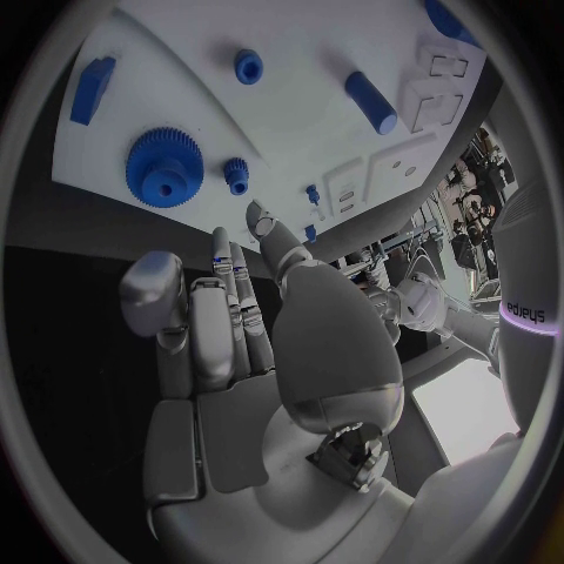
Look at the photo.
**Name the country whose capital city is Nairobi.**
Kenya

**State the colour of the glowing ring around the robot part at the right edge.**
The glowing ring is purple.

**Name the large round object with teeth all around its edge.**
a gear

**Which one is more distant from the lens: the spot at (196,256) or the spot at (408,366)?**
the spot at (408,366)

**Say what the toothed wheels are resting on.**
a white board

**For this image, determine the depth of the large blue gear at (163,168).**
roughly 7.6 cm

